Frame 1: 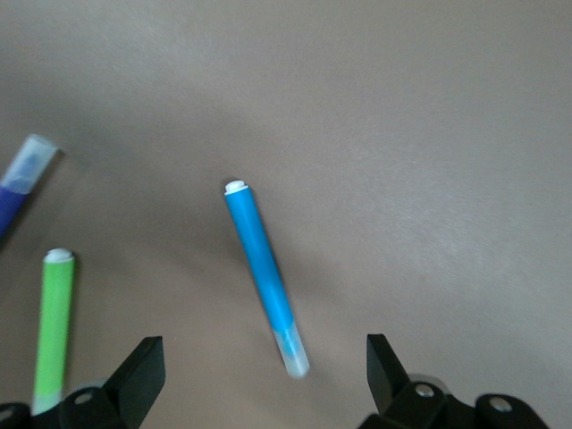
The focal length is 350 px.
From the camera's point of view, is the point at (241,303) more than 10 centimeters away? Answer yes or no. yes
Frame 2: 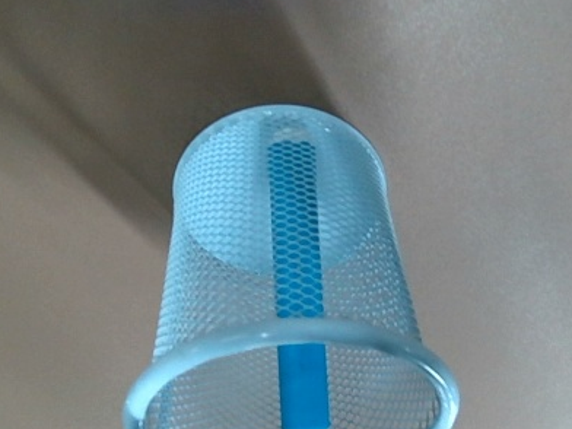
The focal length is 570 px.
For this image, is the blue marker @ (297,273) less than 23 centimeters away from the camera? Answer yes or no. yes
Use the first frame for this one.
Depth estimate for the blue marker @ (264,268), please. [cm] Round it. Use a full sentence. The distance between the lens and the blue marker @ (264,268) is 21 centimeters.
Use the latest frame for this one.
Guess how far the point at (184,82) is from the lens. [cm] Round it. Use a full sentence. Measured from the camera, the point at (184,82) is 19 centimeters away.
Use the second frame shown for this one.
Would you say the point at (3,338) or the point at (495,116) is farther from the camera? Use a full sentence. Ranking the point at (3,338) and the point at (495,116) by depth, the farther comes out as the point at (3,338).
